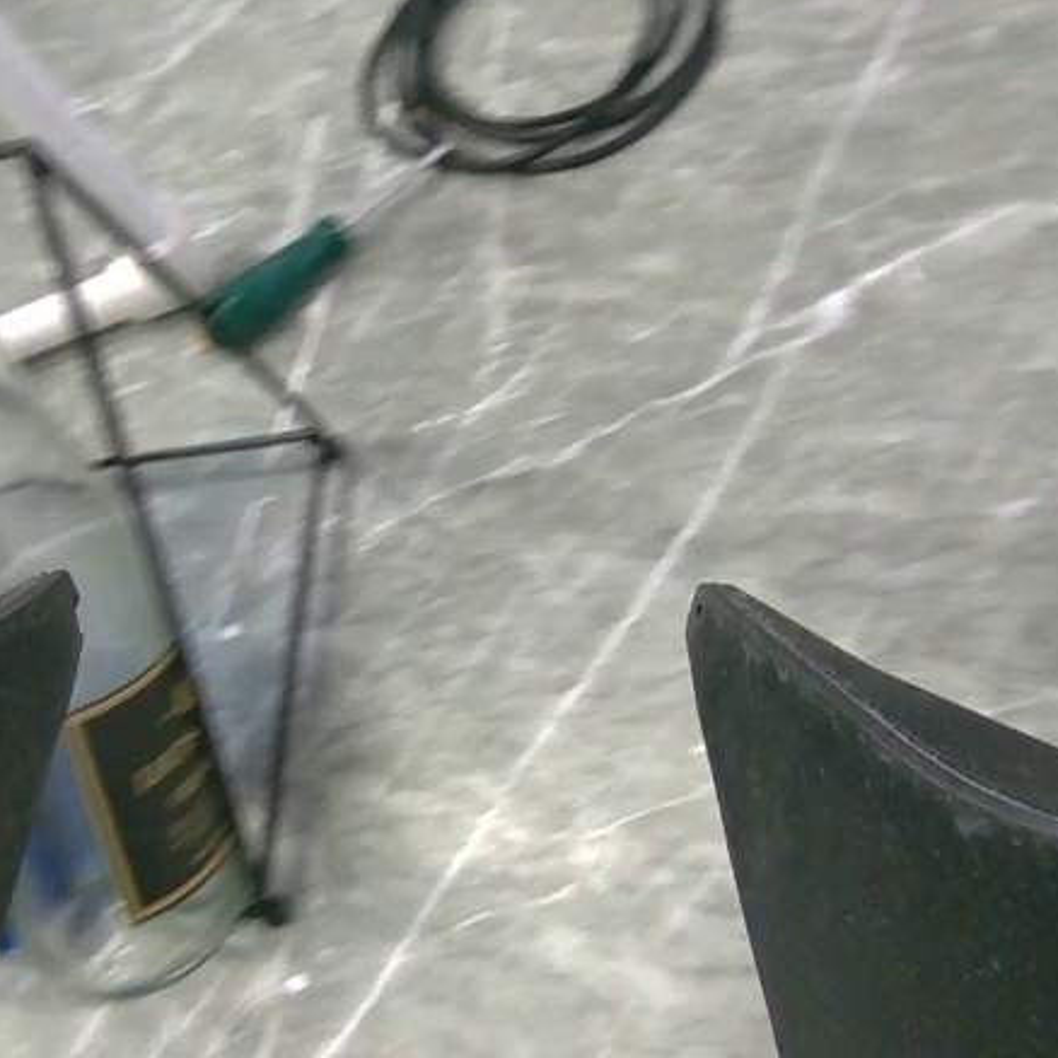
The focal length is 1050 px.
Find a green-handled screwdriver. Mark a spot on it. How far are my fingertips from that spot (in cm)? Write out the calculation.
Where the fingertips would meet: pixel (377, 605), depth ~ 14.9 cm
Green-handled screwdriver: pixel (266, 291), depth ~ 50.0 cm
Forward = object depth - fingertip depth = 50.0 - 14.9 = 35.1 cm
Right of the fingertips ~ -6.6 cm
Down from the fingertips ~ -10.6 cm
Straight-line distance = sqrt(forward**2 + right**2 + down**2) = sqrt(35.1**2 + (-6.6)**2 + (-10.6)**2) = 37.3 cm
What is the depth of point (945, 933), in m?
0.077
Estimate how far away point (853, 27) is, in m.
0.469
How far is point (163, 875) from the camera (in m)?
0.339
